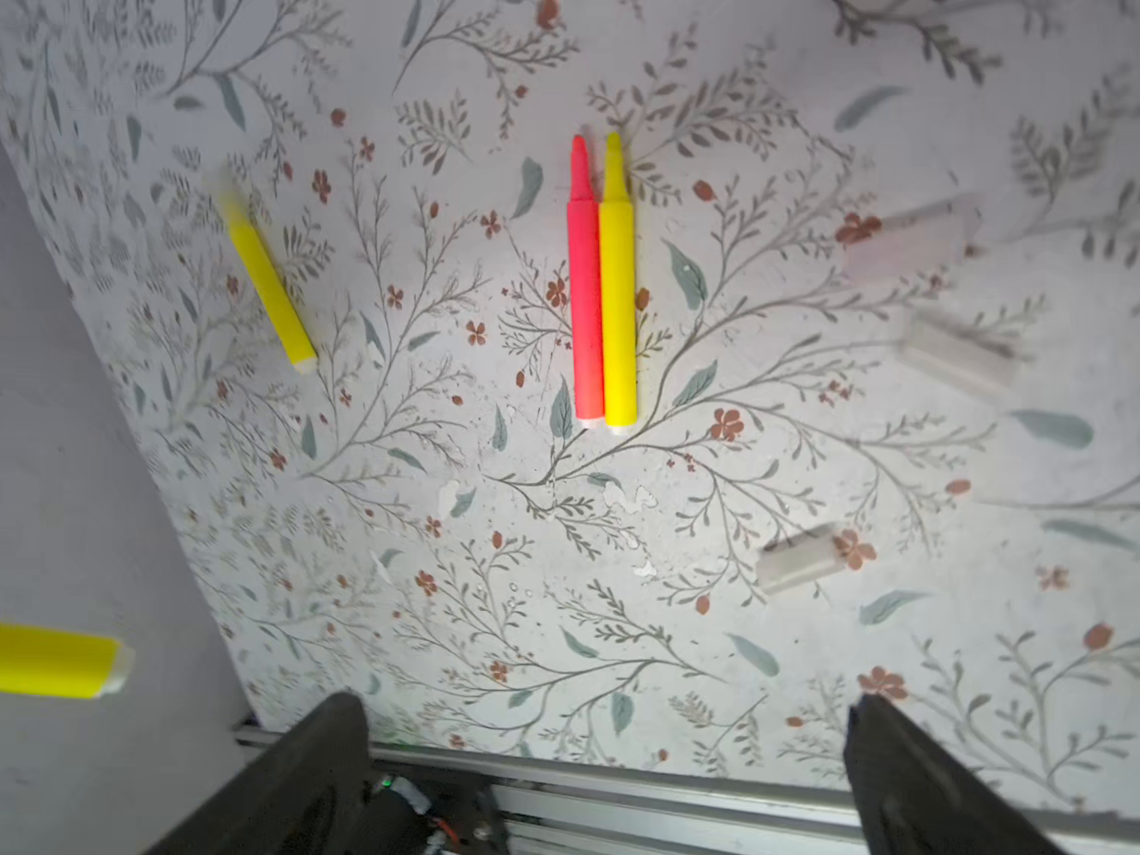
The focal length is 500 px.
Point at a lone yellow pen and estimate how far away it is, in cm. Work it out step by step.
Location: (265, 281)
Edges: (216, 174), (308, 370)
Size in pixels = √((308 − 216)² + (370 − 174)²) = 217 px
Real size ≈ 14.4 cm
Depth = focal length × real size / size in pixels = 500 × 14.4 / 217 = 33.2 cm
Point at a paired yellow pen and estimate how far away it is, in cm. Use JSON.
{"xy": [619, 311], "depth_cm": 22.8}
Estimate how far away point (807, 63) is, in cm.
18.3
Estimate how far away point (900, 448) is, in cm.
20.1
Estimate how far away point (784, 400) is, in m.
0.217
